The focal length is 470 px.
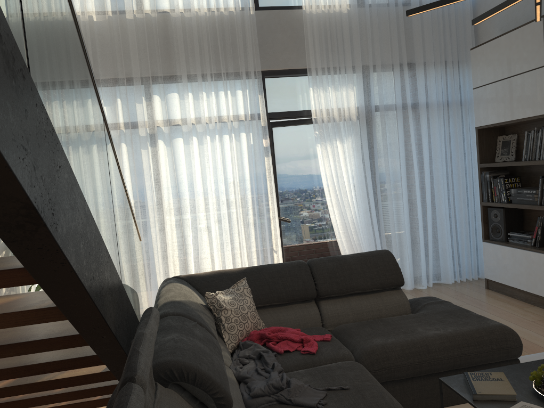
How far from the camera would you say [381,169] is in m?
5.11

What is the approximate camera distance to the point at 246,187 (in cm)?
493

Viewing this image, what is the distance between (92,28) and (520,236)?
4549mm

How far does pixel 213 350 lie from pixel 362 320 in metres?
1.41

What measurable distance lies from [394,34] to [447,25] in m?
0.62

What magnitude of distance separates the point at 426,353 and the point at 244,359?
1.00 metres

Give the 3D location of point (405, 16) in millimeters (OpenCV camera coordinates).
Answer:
(1456, -2053, 5165)

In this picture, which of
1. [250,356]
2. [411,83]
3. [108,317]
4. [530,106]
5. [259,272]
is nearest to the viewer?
[108,317]

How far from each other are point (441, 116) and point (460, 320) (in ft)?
9.45

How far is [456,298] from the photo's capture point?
4.73 metres

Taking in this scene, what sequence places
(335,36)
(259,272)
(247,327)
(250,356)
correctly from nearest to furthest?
(250,356), (247,327), (259,272), (335,36)

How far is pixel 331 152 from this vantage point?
15.9 ft

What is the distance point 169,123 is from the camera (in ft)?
15.5

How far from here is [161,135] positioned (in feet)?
15.4

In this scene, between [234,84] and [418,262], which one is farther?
[418,262]

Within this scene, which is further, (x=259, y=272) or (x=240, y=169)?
(x=240, y=169)

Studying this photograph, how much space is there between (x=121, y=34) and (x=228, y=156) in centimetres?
156

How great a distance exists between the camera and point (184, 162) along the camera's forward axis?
15.6 feet

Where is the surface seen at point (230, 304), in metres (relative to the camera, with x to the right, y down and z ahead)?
(-0.26, 0.62, 2.90)

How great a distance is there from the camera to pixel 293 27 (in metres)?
4.96

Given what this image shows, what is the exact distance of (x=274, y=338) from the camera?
2761mm

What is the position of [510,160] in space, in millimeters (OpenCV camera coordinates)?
(2380, -439, 4721)

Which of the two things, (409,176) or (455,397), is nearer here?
(455,397)
